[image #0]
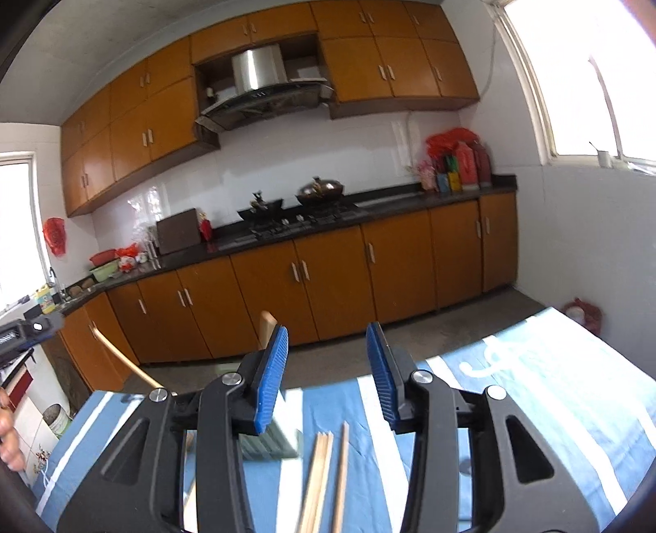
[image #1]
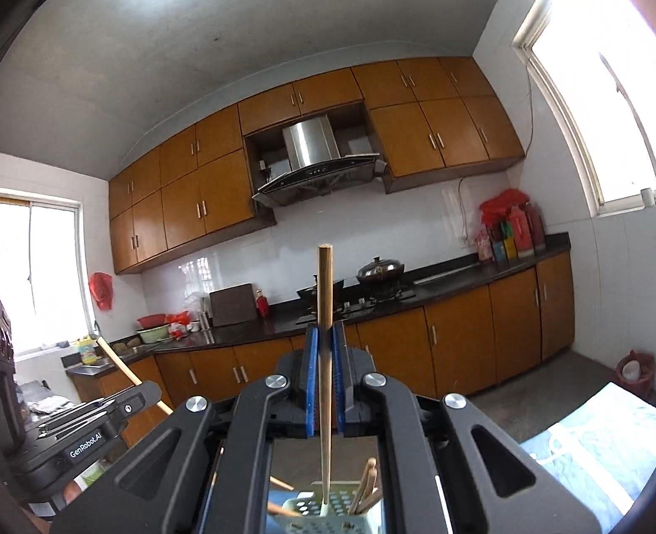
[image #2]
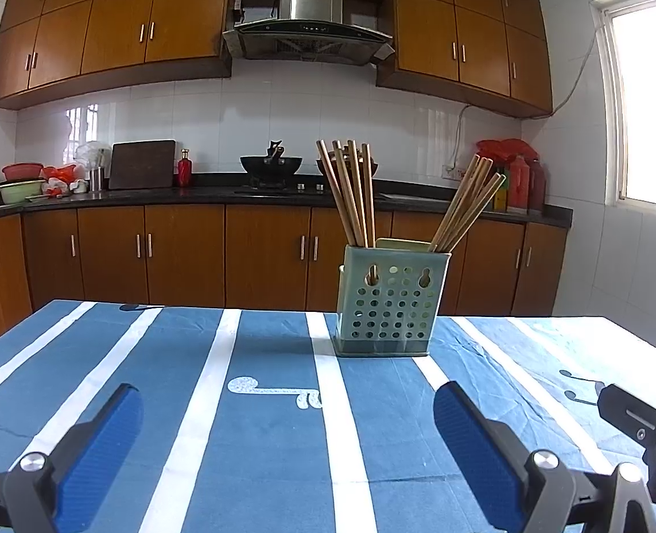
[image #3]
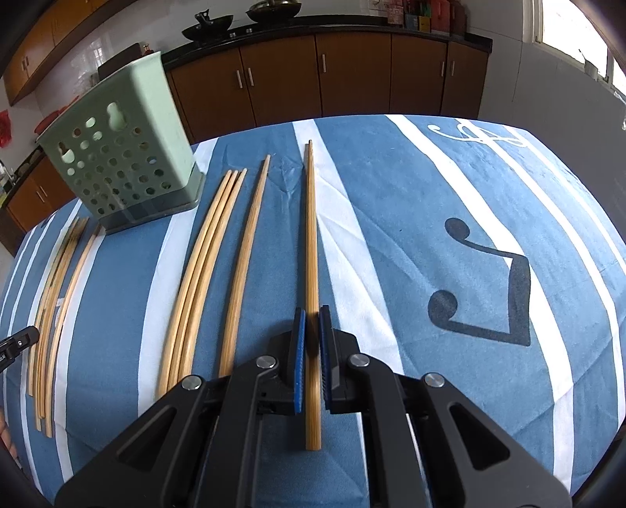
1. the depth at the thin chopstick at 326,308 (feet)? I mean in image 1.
0.4
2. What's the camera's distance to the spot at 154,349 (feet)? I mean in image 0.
4.8
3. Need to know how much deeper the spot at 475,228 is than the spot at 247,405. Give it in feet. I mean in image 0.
4.2
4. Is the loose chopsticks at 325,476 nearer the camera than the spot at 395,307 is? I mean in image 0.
Yes.
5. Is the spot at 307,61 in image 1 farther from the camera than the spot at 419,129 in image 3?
Yes.
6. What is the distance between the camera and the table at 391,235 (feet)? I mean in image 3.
0.5
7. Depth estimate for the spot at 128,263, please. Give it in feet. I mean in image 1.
5.7
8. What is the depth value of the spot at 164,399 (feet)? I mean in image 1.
4.7
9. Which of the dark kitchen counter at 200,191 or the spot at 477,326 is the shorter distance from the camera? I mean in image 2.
spot at 477,326
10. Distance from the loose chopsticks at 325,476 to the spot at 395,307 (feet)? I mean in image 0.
4.3
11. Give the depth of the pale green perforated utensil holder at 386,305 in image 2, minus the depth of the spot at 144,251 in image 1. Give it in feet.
-4.3
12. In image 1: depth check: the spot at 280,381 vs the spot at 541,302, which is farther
spot at 541,302
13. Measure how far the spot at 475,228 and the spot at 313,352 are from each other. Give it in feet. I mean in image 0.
4.2
